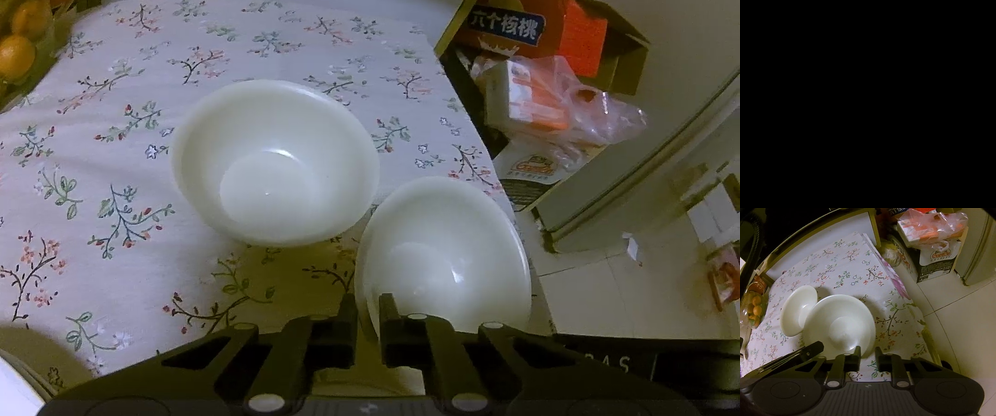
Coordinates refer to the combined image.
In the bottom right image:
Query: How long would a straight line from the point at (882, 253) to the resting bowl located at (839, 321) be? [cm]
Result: 51.8
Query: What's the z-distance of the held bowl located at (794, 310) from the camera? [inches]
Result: 9.7
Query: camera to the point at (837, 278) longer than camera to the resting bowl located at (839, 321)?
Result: Yes
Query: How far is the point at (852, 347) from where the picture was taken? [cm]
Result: 18.1
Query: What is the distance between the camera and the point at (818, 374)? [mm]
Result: 65
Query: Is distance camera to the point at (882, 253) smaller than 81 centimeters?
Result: Yes
